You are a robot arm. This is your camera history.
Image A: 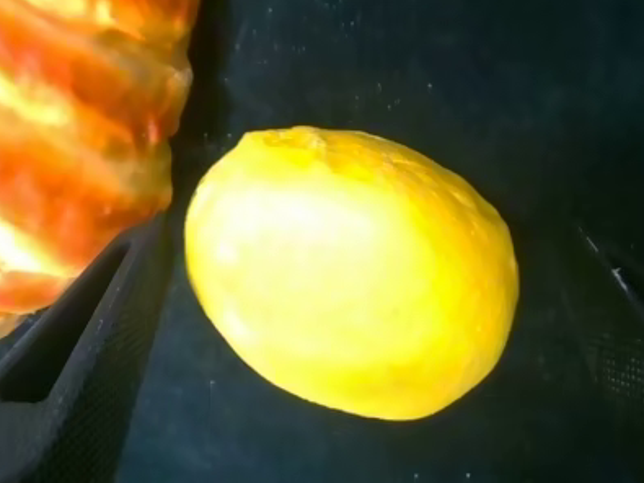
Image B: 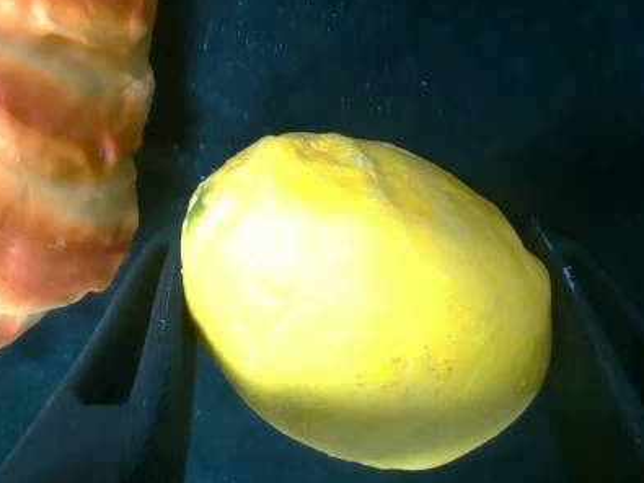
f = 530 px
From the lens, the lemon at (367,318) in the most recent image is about 8.6 cm away.
